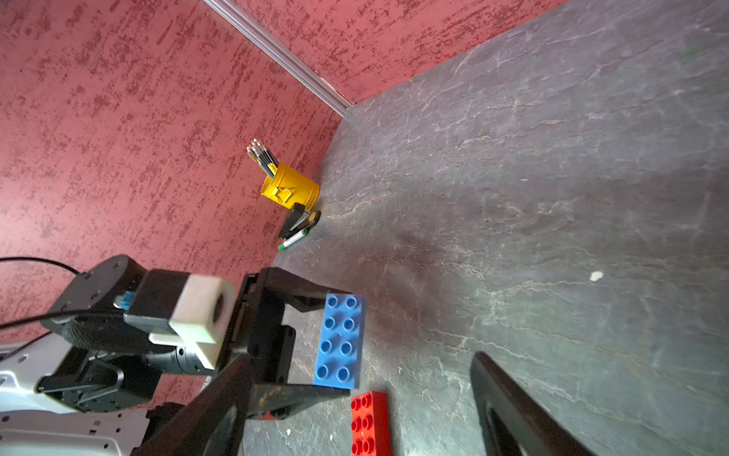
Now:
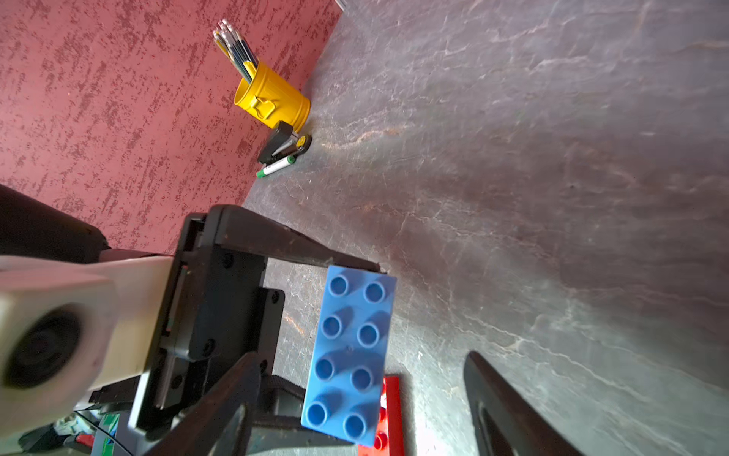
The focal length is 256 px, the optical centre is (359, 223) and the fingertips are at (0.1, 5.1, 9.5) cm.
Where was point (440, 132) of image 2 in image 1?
[407, 195]
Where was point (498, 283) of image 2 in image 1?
[448, 299]
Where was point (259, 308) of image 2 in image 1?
[280, 340]
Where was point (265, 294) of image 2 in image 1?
[284, 329]
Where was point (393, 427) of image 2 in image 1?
[380, 434]
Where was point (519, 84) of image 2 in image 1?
[453, 157]
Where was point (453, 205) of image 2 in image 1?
[417, 246]
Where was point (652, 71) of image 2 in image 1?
[522, 141]
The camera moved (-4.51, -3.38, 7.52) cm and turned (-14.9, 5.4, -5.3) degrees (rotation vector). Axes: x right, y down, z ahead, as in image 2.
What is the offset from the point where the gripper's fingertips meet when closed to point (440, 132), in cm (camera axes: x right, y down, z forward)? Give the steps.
Same point in image 1: (407, 195)
Lens distortion: small
Corrected for the turn = (407, 195) rotated by (14.9, -5.4, 5.3) degrees = (390, 129)
Disparity in x = 390 - 440 = -50 px
Pixels from centre = 390 - 359 = 31 px
Depth = (focal length * move right - pixels from centre * move ahead) / disparity = (256 * (-4.51) - 31 * 7.52) / (-50) = (-1154.56 - 233.12) / (-50) = -1387.68 / (-50) = 27.8 cm
Right of the camera: about 8.8 cm
Down from the camera: about -9.3 cm
From the fingertips = (right, down, depth) - fingertips = (8.8, -9.3, 27.8) - (0.1, 5.1, 9.5) = (8.7, -14.4, 18.3) cm
Between the fingers? no
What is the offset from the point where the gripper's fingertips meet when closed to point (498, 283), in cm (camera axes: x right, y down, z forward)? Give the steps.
Same point in image 1: (448, 299)
Lens distortion: small
Corrected for the turn = (448, 299) rotated by (14.9, -5.4, 5.3) degrees = (415, 236)
Disparity in x = 415 - 498 = -83 px
Pixels from centre = 415 - 359 = 56 px
Depth = (focal length * move right - pixels from centre * move ahead) / disparity = (256 * (-4.51) - 56 * 7.52) / (-83) = (-1154.56 - 421.12) / (-83) = -1575.68 / (-83) = 19.0 cm
Right of the camera: about 10.3 cm
Down from the camera: about 4.1 cm
From the fingertips = (right, down, depth) - fingertips = (10.3, 4.1, 19.0) - (0.1, 5.1, 9.5) = (10.2, -1.0, 9.5) cm
Between the fingers? no
